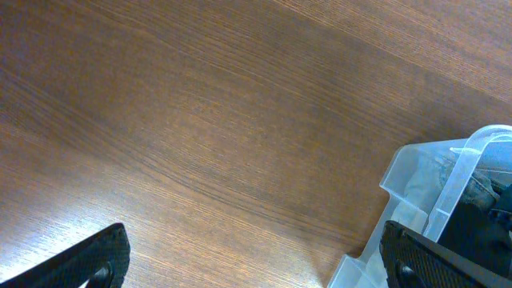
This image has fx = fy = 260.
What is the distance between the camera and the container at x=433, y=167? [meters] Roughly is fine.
0.28 m
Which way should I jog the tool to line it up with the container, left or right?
right
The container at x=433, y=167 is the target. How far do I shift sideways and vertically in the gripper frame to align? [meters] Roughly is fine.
right: 0.19 m and down: 0.07 m
